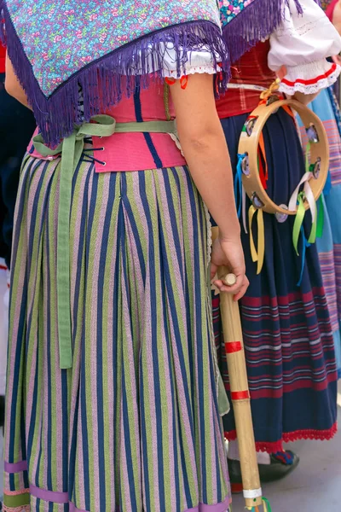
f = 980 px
### Give me the range from the camera to the short sleeve at (191,62). Round it.
About 7 feet

### Give me the range from the camera to the colored ribbon at (66,202). Round it.
About 7 feet

### Give me the range from the camera to the wooden stick at (240,393). Round it.
About 8 feet

### Give me the range from the camera to the yellow ribbon at (260,238). Round it.
About 9 feet

### Give me the range from the camera to the blue ribbon at (239,184). Round it.
About 9 feet

### Give me the range from the camera to point (318,316). Round it.
About 10 feet

